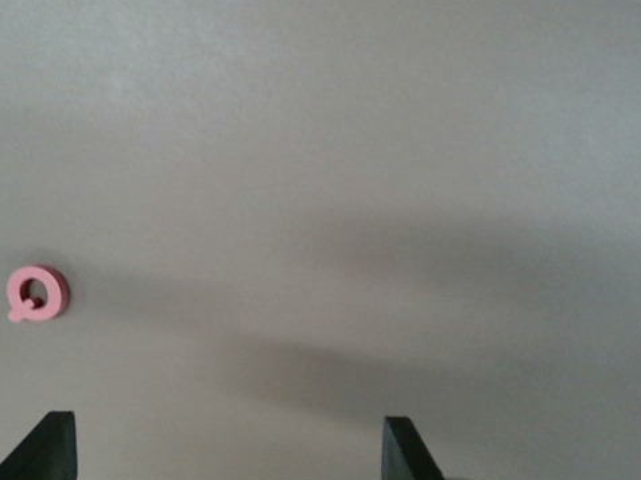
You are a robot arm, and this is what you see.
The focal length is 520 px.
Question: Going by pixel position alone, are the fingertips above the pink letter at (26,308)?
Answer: No

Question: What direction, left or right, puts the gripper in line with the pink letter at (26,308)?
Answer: Left

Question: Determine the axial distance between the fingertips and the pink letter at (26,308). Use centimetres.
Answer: 13.0 cm

